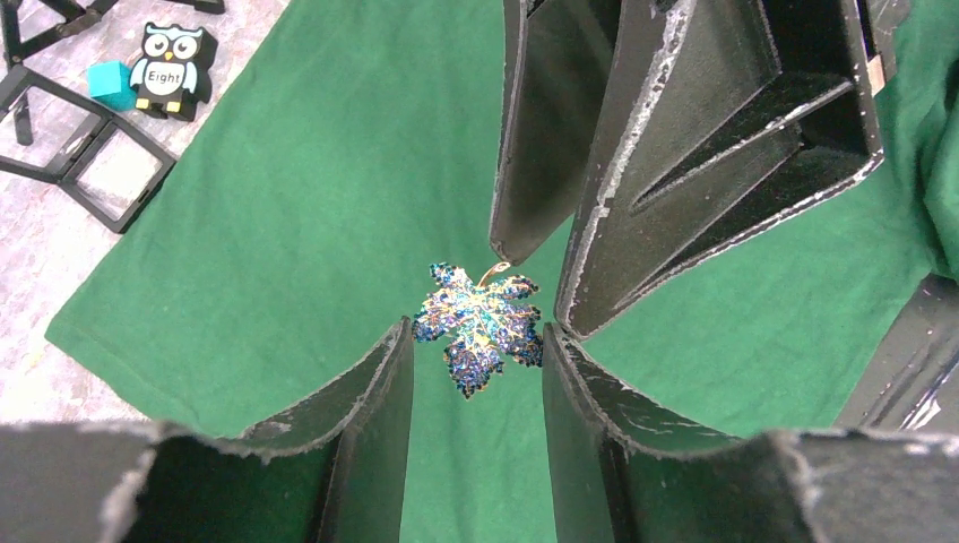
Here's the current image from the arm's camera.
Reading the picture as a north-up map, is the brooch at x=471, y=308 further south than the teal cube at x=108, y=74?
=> Yes
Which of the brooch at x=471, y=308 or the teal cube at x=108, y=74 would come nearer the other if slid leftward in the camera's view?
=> The brooch
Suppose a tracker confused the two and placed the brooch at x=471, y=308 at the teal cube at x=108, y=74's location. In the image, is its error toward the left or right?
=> Left
